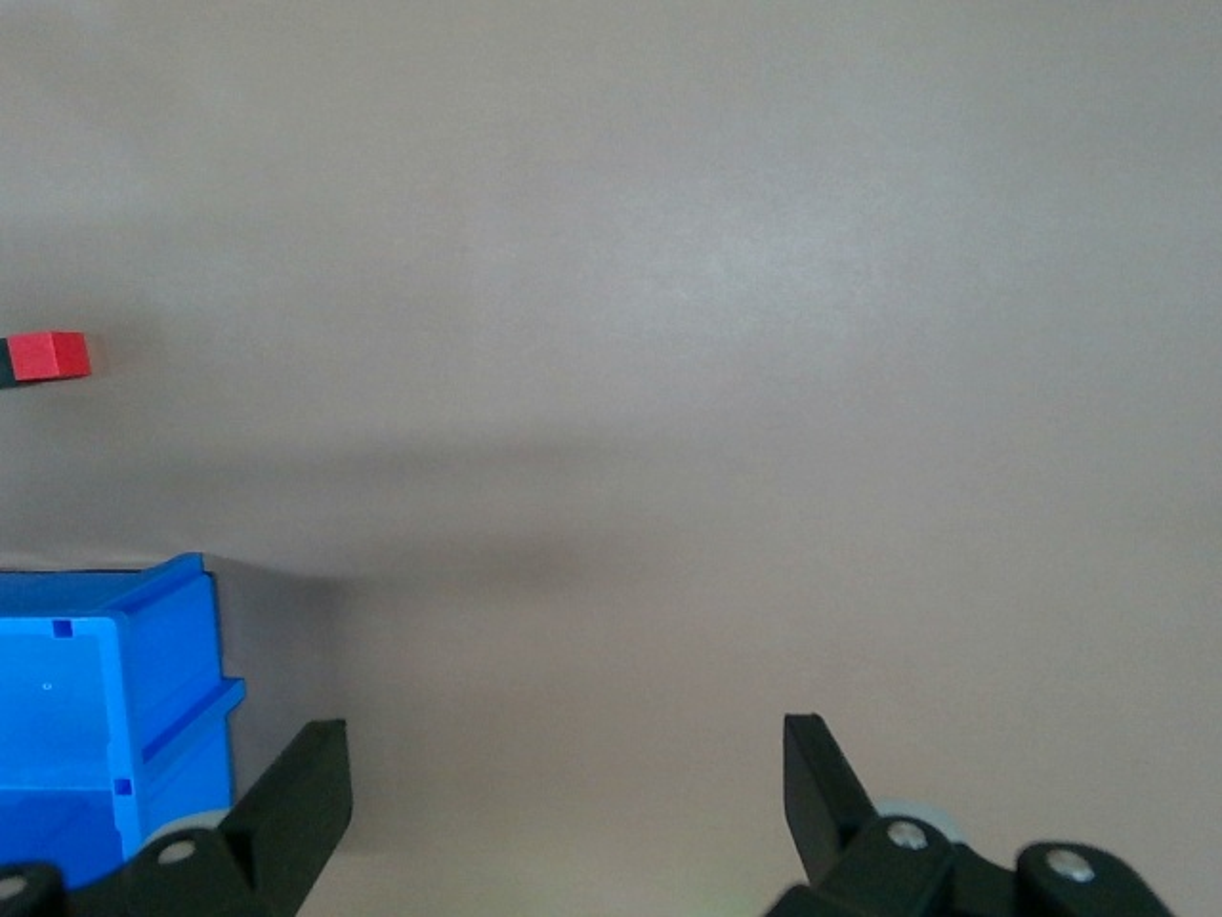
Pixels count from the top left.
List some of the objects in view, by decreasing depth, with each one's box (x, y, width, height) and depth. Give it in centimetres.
- red and black block: [0, 331, 92, 57]; 56.4 cm
- blue plastic bin: [0, 554, 244, 332]; 50.0 cm

